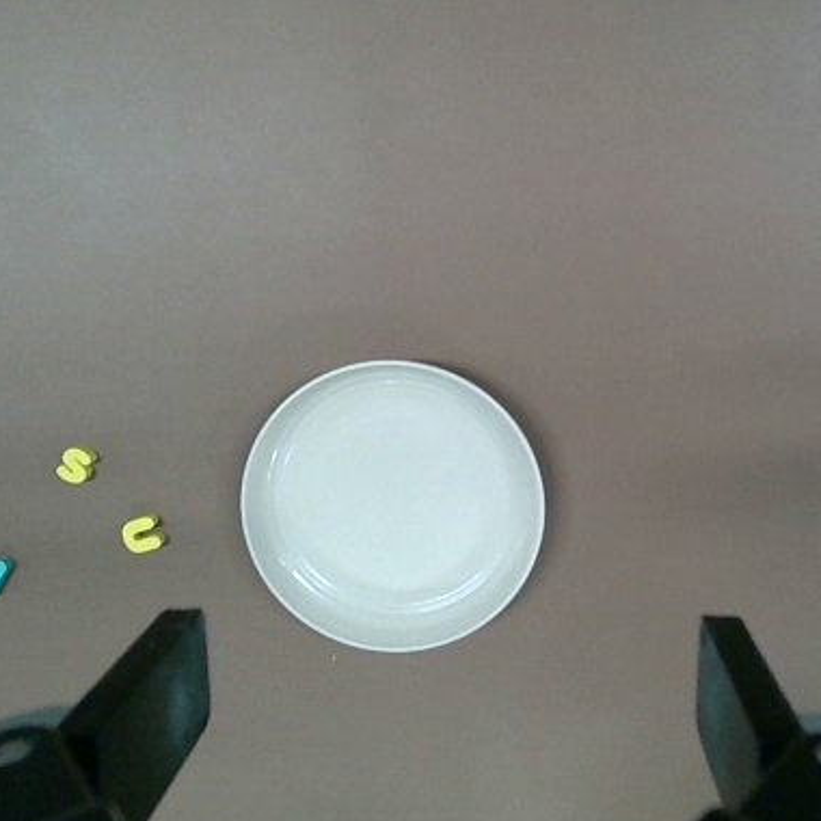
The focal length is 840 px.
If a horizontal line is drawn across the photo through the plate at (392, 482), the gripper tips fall below it.
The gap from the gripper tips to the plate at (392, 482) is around 40.5 cm.
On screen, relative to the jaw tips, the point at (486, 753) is lower.
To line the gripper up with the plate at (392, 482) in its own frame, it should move 6.8 cm to the left and 8.8 cm down.
